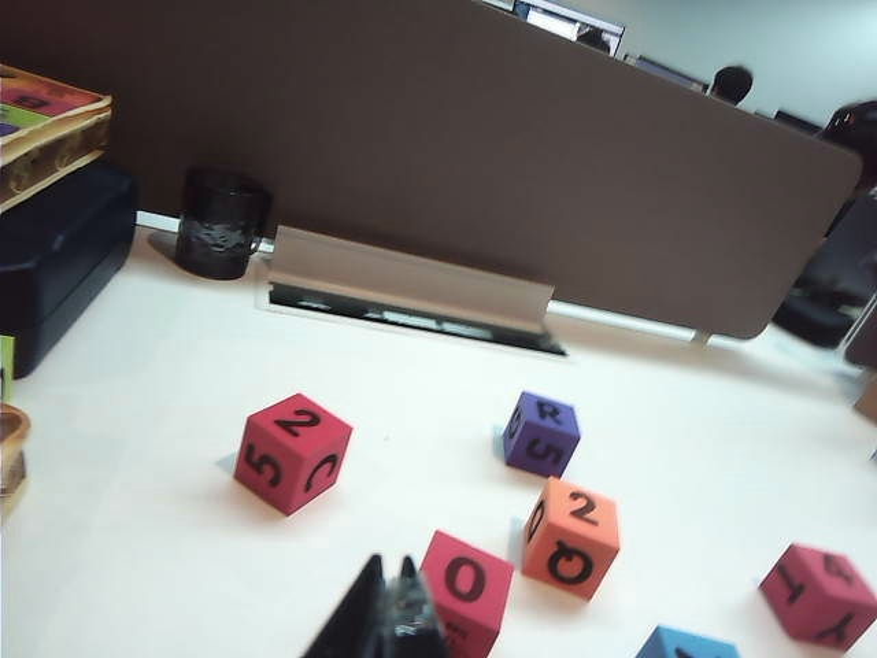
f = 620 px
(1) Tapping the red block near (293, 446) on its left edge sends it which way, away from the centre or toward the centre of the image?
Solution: toward the centre
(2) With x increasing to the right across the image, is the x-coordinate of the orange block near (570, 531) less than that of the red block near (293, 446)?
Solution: no
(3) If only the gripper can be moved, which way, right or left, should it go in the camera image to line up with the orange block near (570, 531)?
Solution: right
